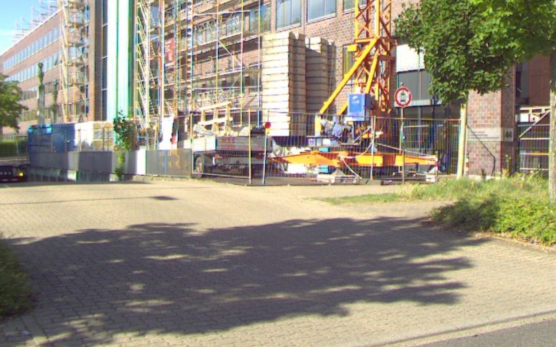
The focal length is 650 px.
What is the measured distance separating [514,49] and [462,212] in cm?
264

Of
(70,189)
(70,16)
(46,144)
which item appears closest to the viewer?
(70,189)

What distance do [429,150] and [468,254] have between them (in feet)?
48.5

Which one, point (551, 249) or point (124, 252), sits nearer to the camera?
point (124, 252)

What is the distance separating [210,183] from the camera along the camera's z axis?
16.4m

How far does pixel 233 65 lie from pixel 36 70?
29.7 m

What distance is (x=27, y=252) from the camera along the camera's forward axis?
24.8ft

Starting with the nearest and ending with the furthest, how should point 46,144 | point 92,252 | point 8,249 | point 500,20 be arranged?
point 8,249 < point 92,252 < point 500,20 < point 46,144

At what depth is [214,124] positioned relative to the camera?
2195 centimetres

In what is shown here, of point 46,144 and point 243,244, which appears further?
point 46,144

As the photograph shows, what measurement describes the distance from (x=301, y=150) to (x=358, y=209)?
39.2ft

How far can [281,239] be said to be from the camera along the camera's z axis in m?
8.98

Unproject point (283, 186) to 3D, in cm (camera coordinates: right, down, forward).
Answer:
(14, 30, 1562)

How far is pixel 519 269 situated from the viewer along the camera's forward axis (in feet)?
25.5

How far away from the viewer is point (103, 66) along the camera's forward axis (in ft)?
216

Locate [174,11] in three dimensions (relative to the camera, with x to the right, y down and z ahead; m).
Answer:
(-6.90, -10.37, 42.60)

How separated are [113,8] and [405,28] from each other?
157 ft

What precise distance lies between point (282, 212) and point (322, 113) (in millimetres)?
11933

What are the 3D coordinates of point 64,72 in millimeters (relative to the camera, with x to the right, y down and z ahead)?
(-22080, -10046, 66276)

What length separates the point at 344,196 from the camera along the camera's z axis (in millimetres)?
13811

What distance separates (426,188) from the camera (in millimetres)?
14979

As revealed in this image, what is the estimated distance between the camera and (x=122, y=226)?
957cm

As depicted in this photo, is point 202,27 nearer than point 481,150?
No
